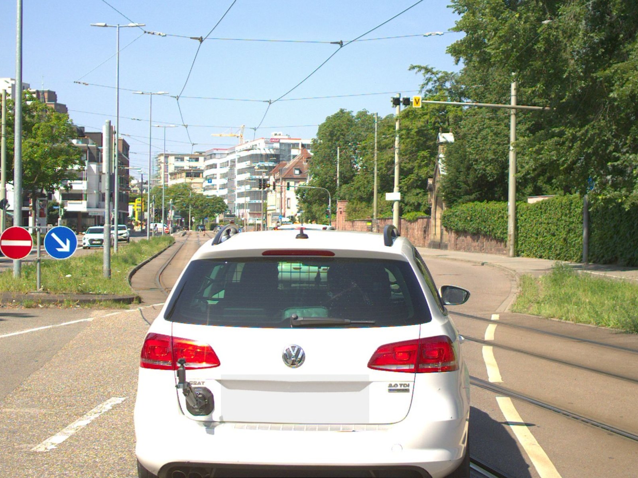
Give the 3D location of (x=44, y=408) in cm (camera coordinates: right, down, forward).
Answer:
(-214, 131, 1058)

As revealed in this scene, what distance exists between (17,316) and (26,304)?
3.01 m

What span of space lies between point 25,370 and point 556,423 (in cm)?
536

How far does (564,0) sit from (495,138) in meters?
34.4

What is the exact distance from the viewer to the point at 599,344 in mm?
17422

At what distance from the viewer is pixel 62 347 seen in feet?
52.9

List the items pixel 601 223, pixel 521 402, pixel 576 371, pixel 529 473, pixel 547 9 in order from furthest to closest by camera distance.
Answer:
1. pixel 601 223
2. pixel 547 9
3. pixel 576 371
4. pixel 521 402
5. pixel 529 473

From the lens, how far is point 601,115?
39.0 m

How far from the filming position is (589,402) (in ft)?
37.0

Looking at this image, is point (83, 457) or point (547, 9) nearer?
point (83, 457)

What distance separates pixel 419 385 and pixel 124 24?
55.4 metres

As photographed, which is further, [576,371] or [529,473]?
[576,371]

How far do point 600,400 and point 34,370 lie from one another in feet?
17.5

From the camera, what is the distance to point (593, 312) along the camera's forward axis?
68.8 feet

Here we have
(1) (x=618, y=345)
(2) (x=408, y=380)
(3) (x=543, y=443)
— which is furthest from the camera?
(1) (x=618, y=345)

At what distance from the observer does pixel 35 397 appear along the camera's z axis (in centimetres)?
1144

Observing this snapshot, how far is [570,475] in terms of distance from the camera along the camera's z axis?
8.20 metres

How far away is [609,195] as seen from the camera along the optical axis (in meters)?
40.4

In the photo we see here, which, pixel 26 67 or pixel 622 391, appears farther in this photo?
pixel 26 67

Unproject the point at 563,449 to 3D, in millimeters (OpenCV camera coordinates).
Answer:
(1633, 1397, 9170)

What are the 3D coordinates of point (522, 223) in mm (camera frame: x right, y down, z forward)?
(8774, -652, 59030)

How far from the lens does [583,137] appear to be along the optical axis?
128 ft

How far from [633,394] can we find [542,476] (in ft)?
13.6
